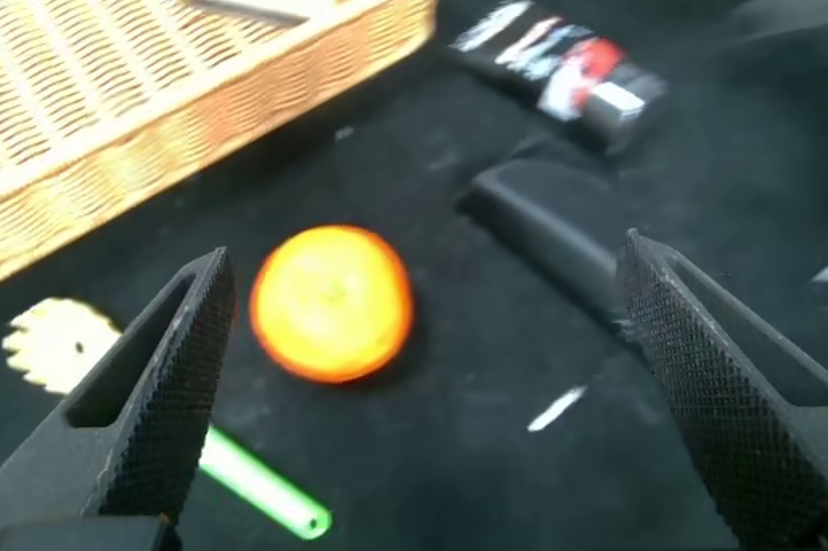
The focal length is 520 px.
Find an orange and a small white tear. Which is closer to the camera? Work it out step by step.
Orange: pixel (332, 294), depth ≈ 23.2 cm
Small white tear: pixel (574, 395), depth ≈ 28.6 cm
Depths: 23.2 < 28.6
Answer: orange
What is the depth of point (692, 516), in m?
0.275
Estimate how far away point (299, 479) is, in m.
0.257
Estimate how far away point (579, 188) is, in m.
0.284
